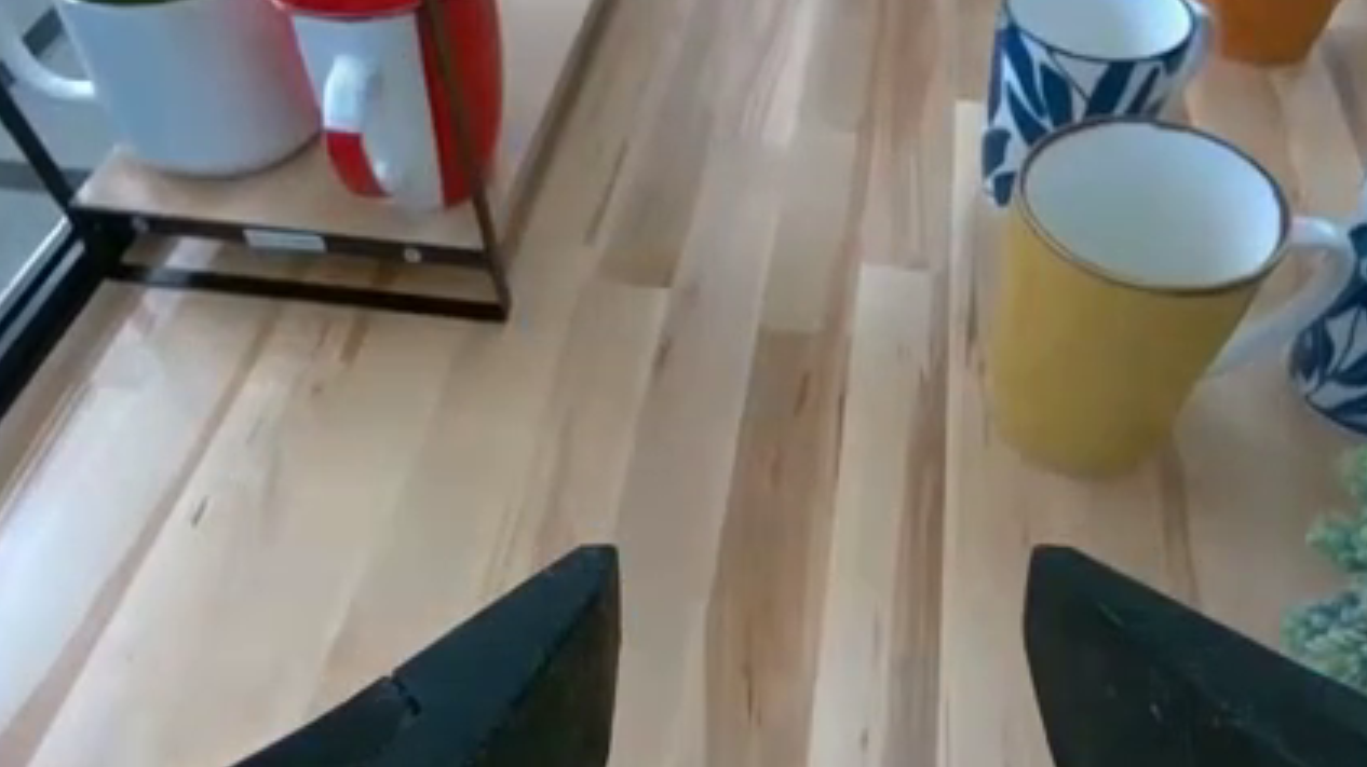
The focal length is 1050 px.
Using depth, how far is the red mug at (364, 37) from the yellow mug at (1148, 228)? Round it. 30 cm.
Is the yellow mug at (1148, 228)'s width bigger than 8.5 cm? Yes.
